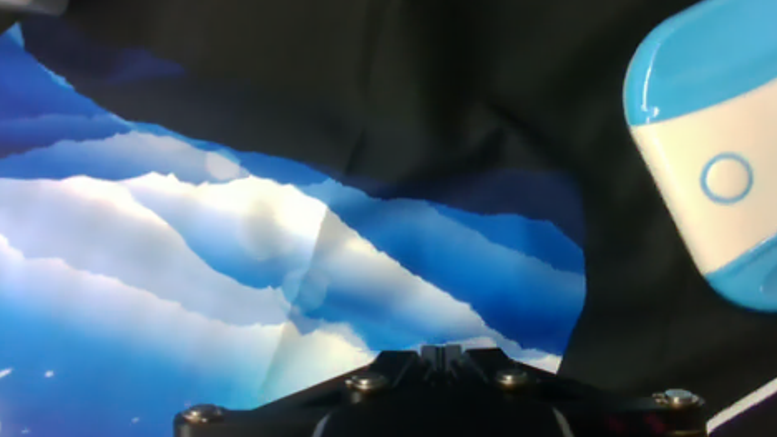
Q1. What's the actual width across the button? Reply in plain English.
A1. I'd put it at 2.7 cm.

